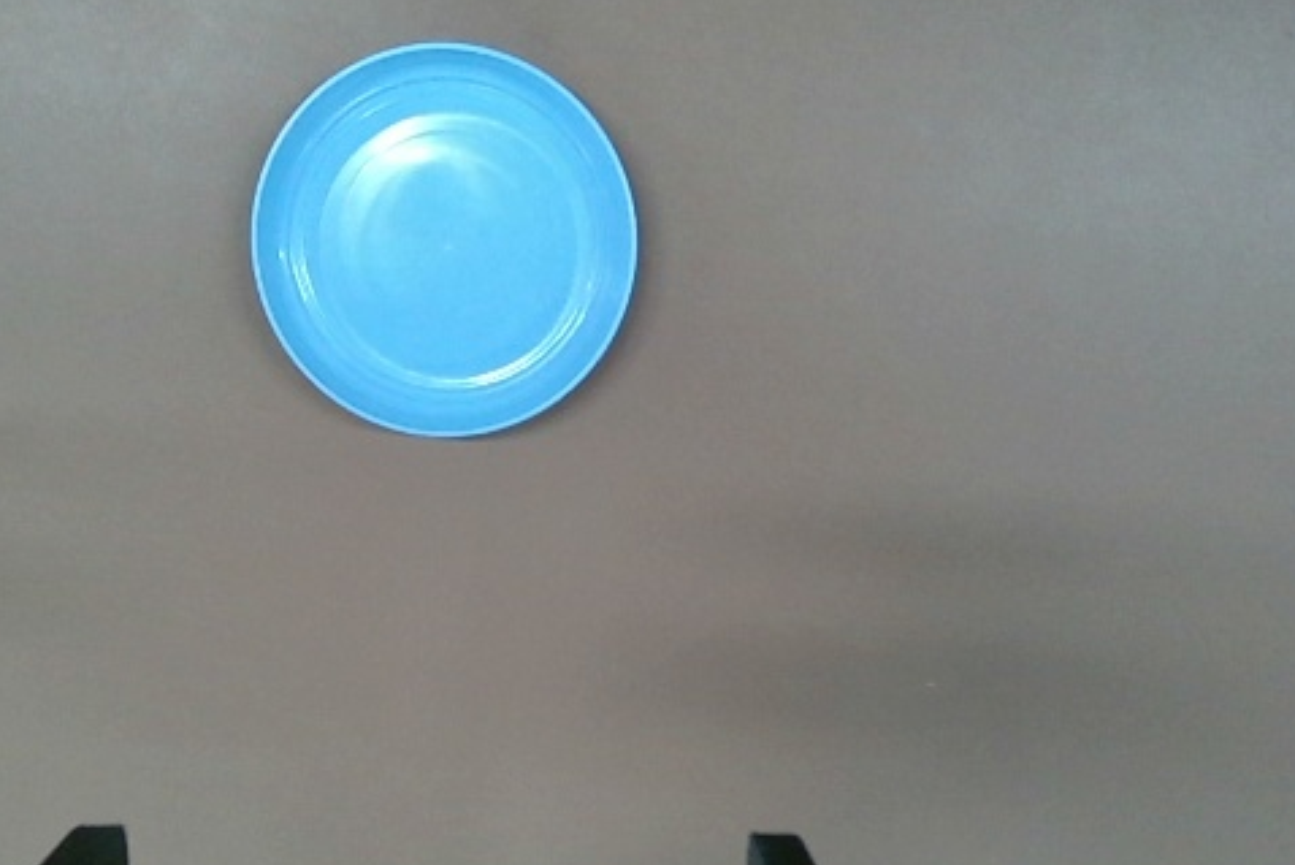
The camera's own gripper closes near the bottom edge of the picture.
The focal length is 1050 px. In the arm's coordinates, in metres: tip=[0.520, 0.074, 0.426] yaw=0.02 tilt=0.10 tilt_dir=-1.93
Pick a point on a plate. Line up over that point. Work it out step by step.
Plate: at (445, 210)
Spot straight below the gripper: (516, 426)
Offset right in the picture: about -0.036 m
Offset up in the picture: about 0.113 m
Picture right, in the arm's axes = (cos(yaw), sin(yaw)) = (cos(0.02), sin(0.02)) = (1.000, 0.020)
Picture up, in the arm's axes = (-sin(yaw), cos(yaw)) = (-0.020, 1.000)
Move = offset right * picture right + offset up * picture up = -0.036 * (1.000, 0.020) + 0.113 * (-0.020, 1.000) = (-0.038, 0.112) m
New position = tip + move = (0.520, 0.074) + (-0.038, 0.112) = (0.482, 0.186) m
Length of the move = sqrt((-0.038)^2 + 0.112^2) = 0.118 m
Lined up to begin with (within 0.02 m)? 0.118 >= 0.02, so no
